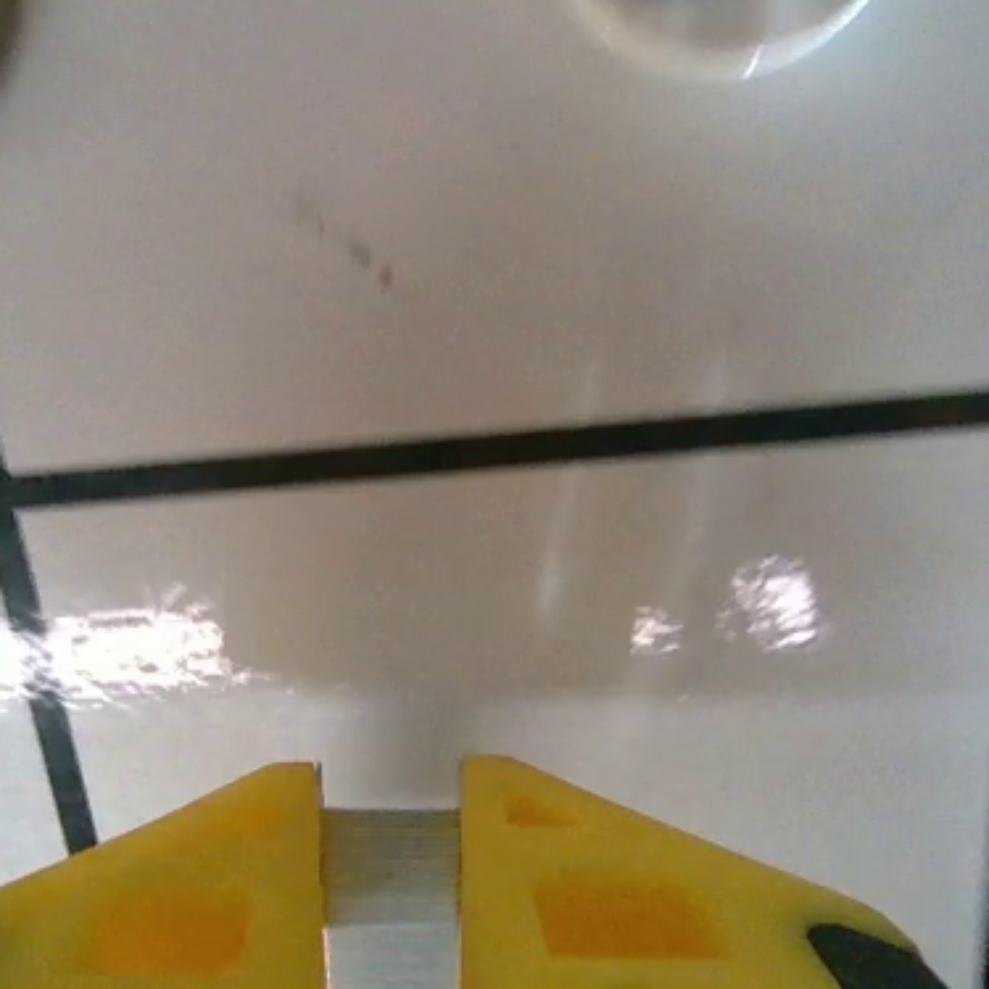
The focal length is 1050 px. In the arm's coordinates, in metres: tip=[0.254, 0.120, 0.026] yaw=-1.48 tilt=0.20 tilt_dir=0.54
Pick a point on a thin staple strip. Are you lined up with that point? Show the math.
Thin staple strip: pixel (394, 898)
Where the gripper would land: (388, 822)
Offset right in the image ≈ 0.001 m
Offset up in the image ≈ -0.005 m
Image right, in the arm's axes = (cos(yaw), sin(yaw)) = (cos(-1.48), sin(-1.48)) = (0.091, -0.996)
Image up, in the arm's axes = (-sin(yaw), cos(yaw)) = (0.996, 0.091)
Move = offset right · image right + offset up · image up = 0.001 · (0.091, -0.996) + (-0.005) · (0.996, 0.091) = (-0.005, -0.001) m
Goal = tip + move = (0.254, 0.120) + (-0.005, -0.001) = (0.249, 0.119) m
Distance to move = √((-0.005)² + (-0.001)²) = 0.005 m
Lined up (within 0.02 m)? 0.005 < 0.02, so yes
